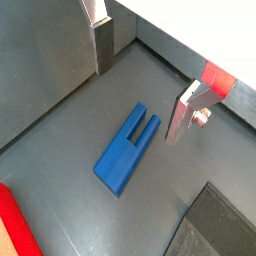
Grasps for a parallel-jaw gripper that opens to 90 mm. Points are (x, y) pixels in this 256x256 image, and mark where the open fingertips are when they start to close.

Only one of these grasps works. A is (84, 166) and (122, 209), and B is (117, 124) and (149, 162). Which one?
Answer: B

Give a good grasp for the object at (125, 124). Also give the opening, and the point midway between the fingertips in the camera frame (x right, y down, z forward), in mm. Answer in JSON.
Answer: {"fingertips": [[111, 131], [148, 165]], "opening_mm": 62, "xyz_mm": [6, 19, 214]}

